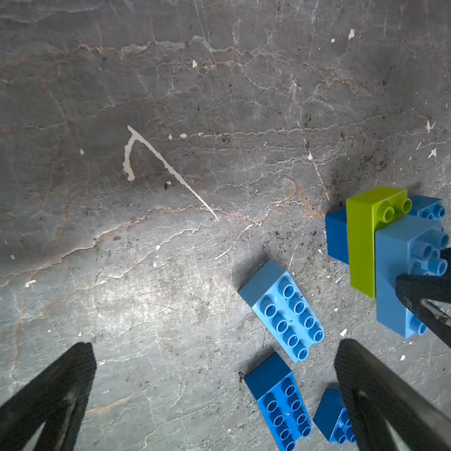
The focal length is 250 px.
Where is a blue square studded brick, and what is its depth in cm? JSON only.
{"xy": [271, 295], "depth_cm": 15.7}
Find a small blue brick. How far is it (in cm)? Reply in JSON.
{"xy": [271, 381], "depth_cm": 17.9}
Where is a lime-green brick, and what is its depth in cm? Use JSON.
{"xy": [382, 205], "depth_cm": 15.2}
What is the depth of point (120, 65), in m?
0.119
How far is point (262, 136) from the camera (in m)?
0.155
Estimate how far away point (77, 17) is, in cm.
10.9
